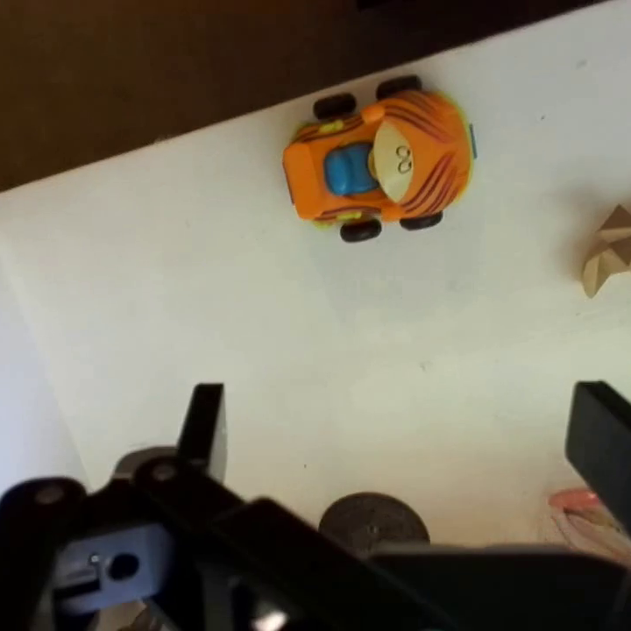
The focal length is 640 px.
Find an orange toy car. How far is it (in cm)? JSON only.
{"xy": [379, 160], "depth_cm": 38.8}
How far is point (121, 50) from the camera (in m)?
1.21
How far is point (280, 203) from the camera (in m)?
0.47
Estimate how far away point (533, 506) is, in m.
0.50
